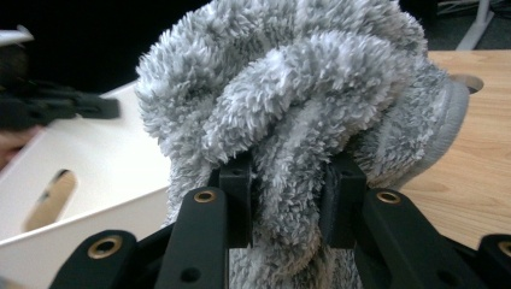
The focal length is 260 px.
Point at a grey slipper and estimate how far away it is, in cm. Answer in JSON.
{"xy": [289, 102], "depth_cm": 7.6}
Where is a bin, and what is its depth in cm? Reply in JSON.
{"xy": [90, 167], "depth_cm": 30.4}
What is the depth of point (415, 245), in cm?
5.2
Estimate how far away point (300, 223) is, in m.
0.081
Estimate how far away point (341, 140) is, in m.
0.081
